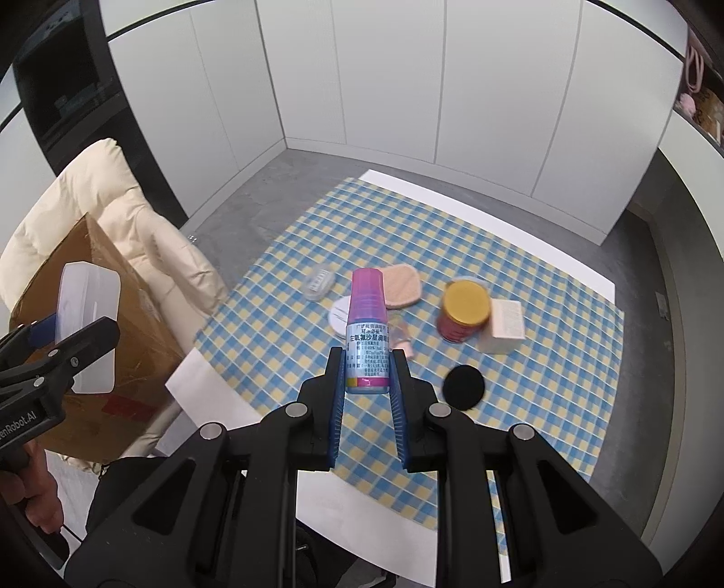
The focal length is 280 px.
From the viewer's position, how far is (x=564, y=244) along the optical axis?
99.4cm

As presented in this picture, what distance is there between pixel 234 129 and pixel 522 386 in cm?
146.2

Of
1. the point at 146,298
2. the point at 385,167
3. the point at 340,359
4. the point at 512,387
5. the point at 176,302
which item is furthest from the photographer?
the point at 385,167

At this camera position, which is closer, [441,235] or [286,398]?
[286,398]

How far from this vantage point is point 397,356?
4.36 inches

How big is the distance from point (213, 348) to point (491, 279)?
0.409m

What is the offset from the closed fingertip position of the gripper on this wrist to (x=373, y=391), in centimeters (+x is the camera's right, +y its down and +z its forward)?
(0.3, 0.7, -2.1)

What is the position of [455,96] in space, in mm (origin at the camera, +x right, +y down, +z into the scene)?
(357, -730, 856)

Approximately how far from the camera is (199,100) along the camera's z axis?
845 millimetres

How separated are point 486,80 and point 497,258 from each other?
0.819 metres

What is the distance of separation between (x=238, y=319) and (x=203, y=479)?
347 millimetres

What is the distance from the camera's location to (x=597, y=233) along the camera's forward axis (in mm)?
938

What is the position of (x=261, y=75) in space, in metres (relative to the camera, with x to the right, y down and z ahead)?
(-0.519, -1.067, 1.050)

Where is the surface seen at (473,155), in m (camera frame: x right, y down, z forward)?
(0.469, -0.552, 1.035)

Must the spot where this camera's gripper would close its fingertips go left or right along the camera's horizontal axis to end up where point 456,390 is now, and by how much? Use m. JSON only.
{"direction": "right", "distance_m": 0.106}

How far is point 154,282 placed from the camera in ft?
1.530

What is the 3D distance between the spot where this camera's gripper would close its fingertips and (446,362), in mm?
221

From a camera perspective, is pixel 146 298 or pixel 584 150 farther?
pixel 584 150

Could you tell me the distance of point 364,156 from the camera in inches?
52.19

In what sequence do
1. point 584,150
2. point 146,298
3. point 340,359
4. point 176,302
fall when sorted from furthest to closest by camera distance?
point 584,150
point 176,302
point 146,298
point 340,359

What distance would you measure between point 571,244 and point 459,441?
4.328ft

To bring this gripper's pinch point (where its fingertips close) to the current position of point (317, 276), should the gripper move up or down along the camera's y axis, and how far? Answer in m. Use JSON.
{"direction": "up", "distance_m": 0.048}

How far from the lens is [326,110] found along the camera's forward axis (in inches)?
46.34

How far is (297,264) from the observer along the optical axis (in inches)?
16.25

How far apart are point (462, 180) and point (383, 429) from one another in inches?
46.41

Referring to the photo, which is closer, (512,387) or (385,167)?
(512,387)

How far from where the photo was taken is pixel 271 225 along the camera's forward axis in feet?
3.695
